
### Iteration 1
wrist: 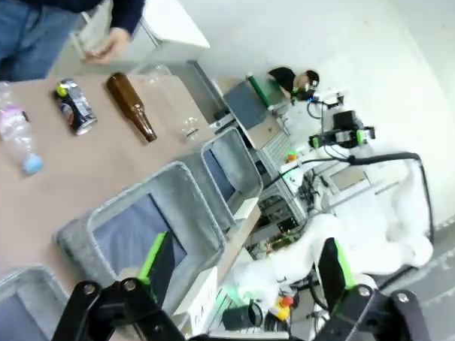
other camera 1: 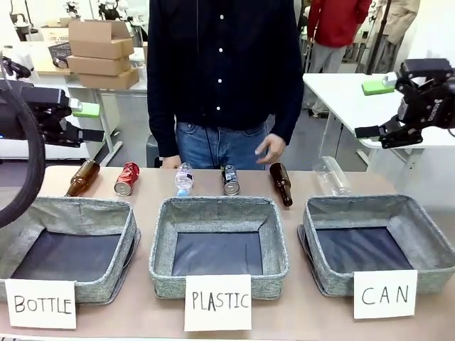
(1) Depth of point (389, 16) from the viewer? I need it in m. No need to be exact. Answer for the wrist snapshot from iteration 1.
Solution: 2.3

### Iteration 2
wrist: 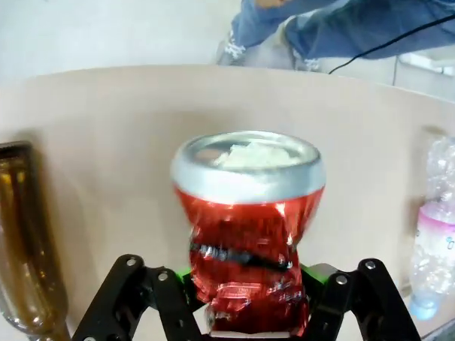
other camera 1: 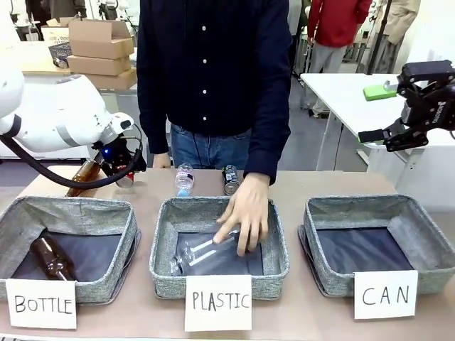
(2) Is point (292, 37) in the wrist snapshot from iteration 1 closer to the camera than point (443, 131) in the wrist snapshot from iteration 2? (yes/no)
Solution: No
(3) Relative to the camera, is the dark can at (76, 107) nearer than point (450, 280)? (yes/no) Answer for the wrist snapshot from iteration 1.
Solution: Yes
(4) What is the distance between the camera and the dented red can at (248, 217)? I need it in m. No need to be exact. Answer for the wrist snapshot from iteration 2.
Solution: 0.1
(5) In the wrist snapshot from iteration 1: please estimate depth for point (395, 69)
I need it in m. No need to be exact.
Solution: 2.5
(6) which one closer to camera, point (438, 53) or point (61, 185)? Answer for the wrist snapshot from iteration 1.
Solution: point (61, 185)
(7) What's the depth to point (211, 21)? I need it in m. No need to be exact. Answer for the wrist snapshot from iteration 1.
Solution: 3.0
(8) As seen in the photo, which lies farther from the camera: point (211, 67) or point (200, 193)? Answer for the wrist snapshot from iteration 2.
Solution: point (211, 67)
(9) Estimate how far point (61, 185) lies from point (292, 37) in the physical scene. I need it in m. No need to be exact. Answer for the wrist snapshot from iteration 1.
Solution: 3.1
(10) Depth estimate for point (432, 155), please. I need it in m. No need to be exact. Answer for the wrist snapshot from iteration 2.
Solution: 0.2
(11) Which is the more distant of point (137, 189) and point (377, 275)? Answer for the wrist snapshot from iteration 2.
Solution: point (137, 189)
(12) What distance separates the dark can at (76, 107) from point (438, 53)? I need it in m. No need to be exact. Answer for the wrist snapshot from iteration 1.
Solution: 3.4
